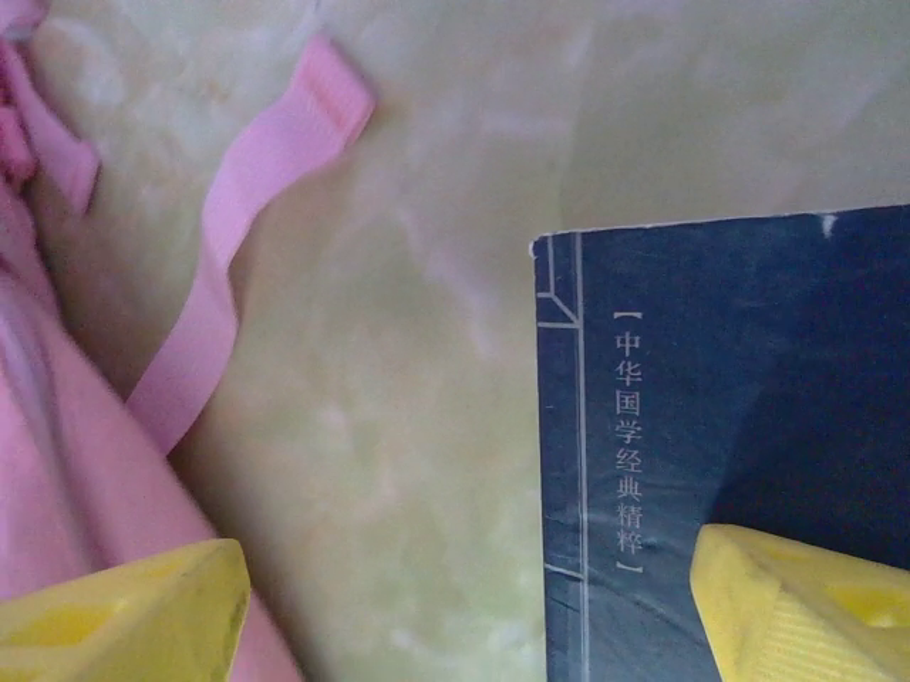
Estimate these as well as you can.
Question: aim check on the dark blue book located at (738, 428), tolerance 3cm
[a] No
[b] Yes
Answer: [a] No

Question: Give me the side offset to the loose pink strap located at (218, 253), measured from the fingertips.
[a] right 7.3cm
[b] left 7.3cm
Answer: [b] left 7.3cm

Question: How far away along the pointing direction is the dark blue book located at (738, 428) from the gripper fingertips in cm?
Answer: 0.7cm

Question: To aim straight at the loose pink strap located at (218, 253), how far up or down in the tool frame should the gripper travel?
[a] down 2.8cm
[b] up 2.8cm
Answer: [b] up 2.8cm

